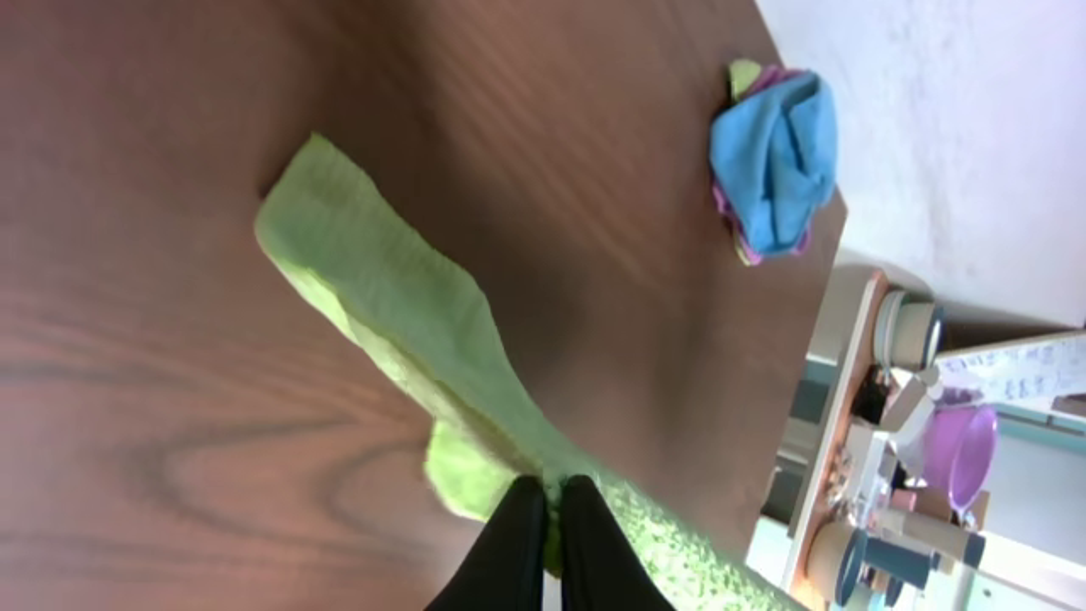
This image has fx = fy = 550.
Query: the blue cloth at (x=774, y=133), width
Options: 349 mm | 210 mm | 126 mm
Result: 126 mm
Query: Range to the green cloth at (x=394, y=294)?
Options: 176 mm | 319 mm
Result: 319 mm
